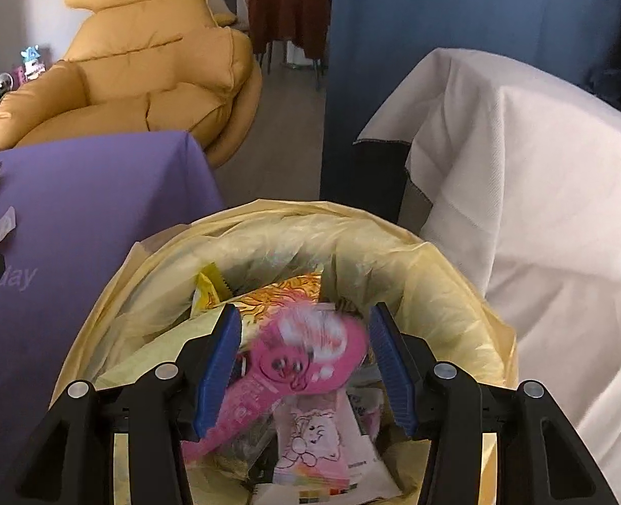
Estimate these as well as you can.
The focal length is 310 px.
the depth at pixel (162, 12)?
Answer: approximately 29.2 inches
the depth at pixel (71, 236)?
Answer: approximately 9.7 inches
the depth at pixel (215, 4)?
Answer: approximately 80.6 inches
